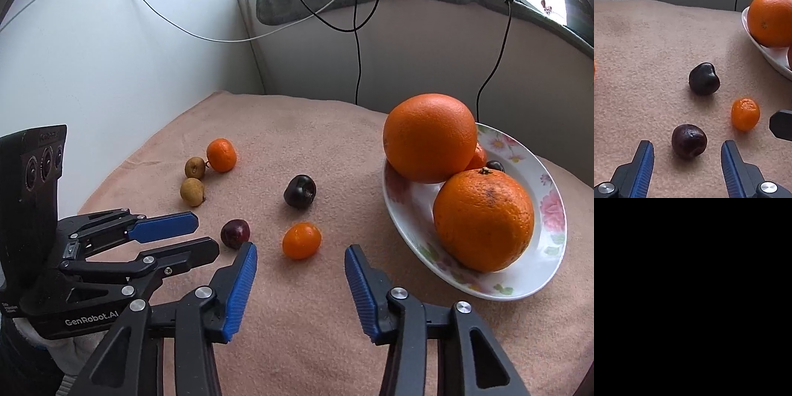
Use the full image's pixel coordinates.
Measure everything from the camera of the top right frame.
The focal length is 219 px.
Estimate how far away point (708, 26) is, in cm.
27.6
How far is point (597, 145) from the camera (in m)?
0.140
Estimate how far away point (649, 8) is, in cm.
27.6
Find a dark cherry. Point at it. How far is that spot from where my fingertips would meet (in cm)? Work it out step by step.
Where the fingertips would meet: pixel (687, 147), depth ≈ 13.1 cm
Dark cherry: pixel (689, 141), depth ≈ 14.0 cm
Forward = object depth − fingertip depth = 14.0 − 13.1 = 0.9 cm
Right of the fingertips ≈ 0.1 cm
Down from the fingertips ≈ -0.1 cm
Straight-line distance = √(forward² + right² + down²) = √(0.9² + 0.1² + (-0.1)²) = 0.9 cm
